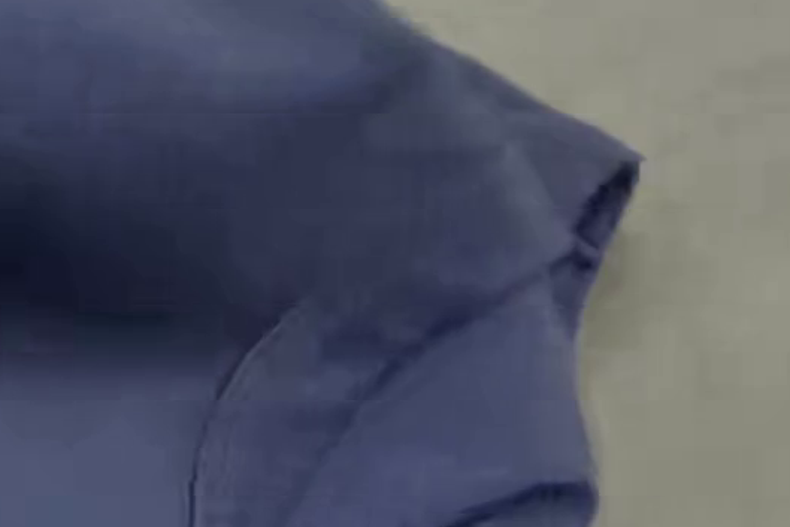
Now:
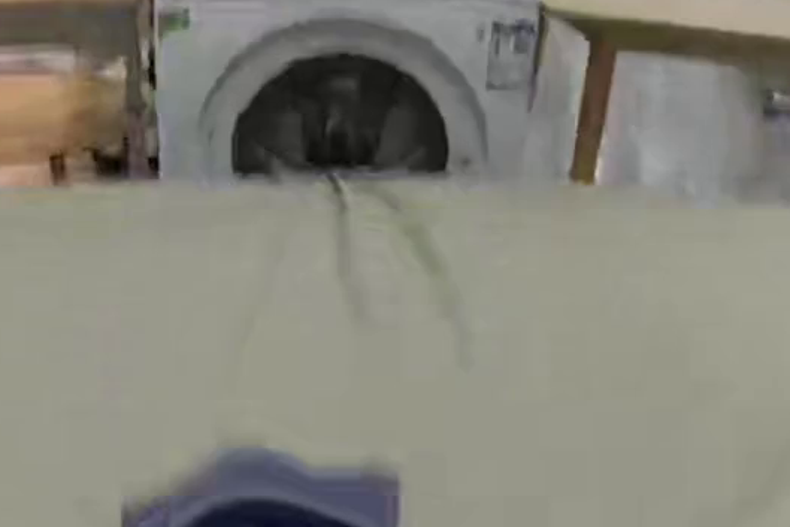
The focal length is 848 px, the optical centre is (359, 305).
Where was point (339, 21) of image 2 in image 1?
out of view
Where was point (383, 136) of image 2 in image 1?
out of view
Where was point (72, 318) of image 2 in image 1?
out of view
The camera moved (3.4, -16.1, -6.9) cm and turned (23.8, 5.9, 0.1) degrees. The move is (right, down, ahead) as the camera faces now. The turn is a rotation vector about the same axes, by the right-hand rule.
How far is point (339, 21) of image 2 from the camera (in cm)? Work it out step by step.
Same point in image 1: out of view, so can't triangulate
Depth by eye ~ 121.6 cm
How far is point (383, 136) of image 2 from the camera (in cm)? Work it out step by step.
Same point in image 1: out of view, so can't triangulate
Depth by eye ~ 134.2 cm
